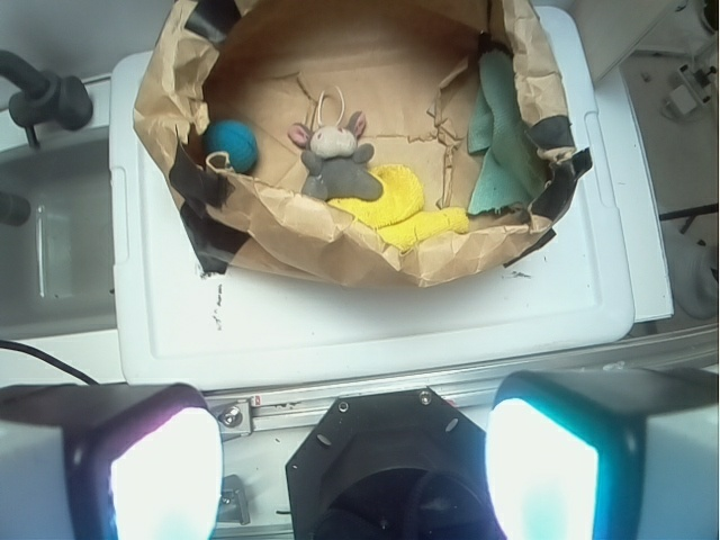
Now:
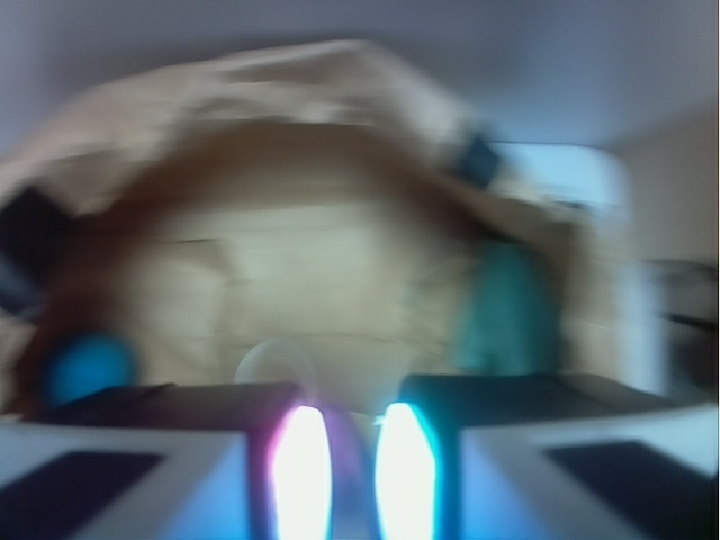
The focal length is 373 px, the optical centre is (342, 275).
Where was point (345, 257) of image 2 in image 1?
[381, 85]
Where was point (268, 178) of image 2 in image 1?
[330, 35]
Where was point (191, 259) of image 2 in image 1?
[284, 89]
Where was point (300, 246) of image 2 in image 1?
[352, 80]
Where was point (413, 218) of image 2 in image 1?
[425, 58]
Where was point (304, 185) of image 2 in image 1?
[353, 39]
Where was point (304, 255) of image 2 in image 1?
[354, 85]
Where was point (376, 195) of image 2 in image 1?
[399, 43]
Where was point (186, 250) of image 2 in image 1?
[280, 84]
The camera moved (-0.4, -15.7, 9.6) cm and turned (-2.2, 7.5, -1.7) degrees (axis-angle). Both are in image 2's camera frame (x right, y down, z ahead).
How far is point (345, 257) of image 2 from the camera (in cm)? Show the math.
Match in image 1: (381, 85)
Lens distortion: small
With the camera's turn undone = (381, 85) rotated by (2.2, -7.5, 1.7) degrees = (338, 68)
Shift in y = 68 − 257 = -189 px
Pixels from centre = 68 − 275 = -207 px
Depth = (focal length × move down − pixels from centre × move ahead) ÷ shift = (373 × (-15.7) − (-207) × 9.6) ÷ (-189) = (-5856.1 − (-1987.2)) ÷ (-189) = -3868.9 ÷ (-189) = 20.5 cm
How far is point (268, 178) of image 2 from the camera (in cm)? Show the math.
Match in image 1: (330, 35)
Lens distortion: too large to triangulate
Estimated depth ≈ 18.5 cm
